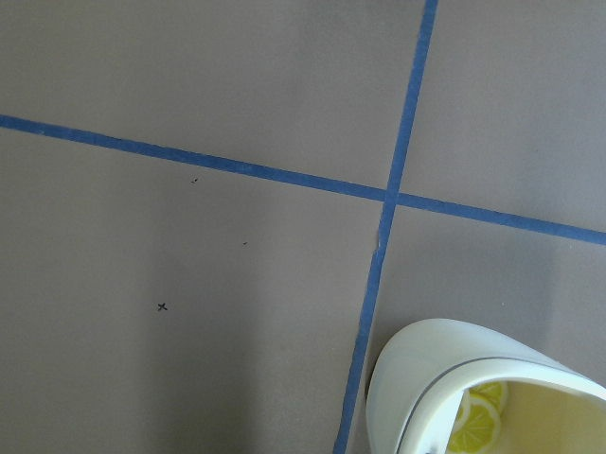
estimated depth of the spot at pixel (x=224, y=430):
36.7 centimeters.
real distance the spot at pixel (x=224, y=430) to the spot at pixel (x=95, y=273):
16.9 centimeters.
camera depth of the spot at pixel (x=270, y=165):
35.7 centimeters.
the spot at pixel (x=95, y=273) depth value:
36.0 centimeters.
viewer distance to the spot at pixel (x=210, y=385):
36.5 centimeters.
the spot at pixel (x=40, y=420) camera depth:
36.4 centimeters.
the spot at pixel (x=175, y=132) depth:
35.5 centimeters.
